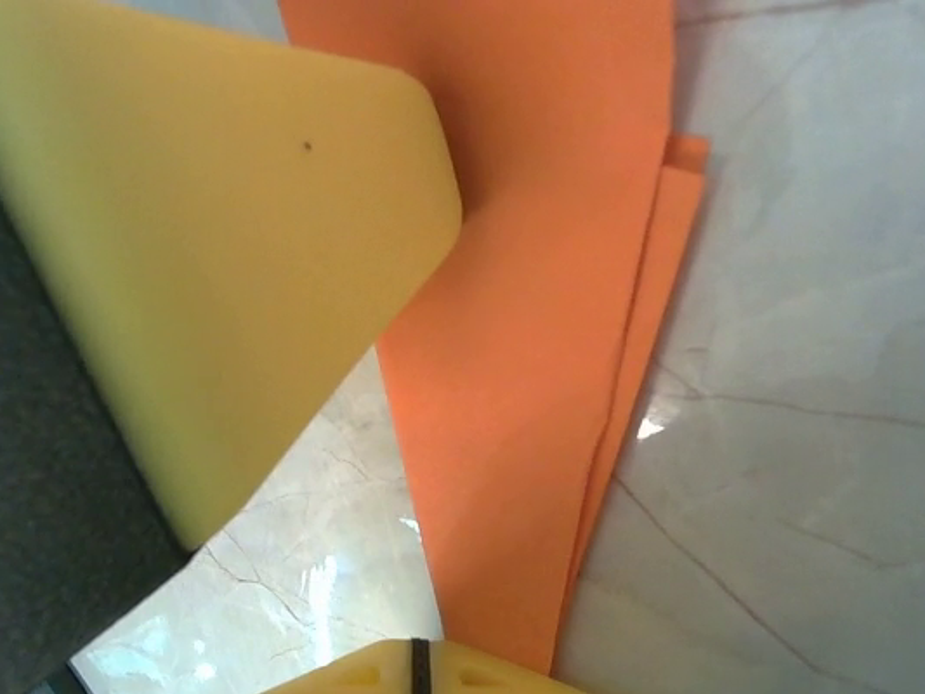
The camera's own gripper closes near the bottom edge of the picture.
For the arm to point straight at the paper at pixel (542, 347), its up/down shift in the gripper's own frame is 5.0 cm up.
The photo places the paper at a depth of 6.5 cm.
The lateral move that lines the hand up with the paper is 1.1 cm right.
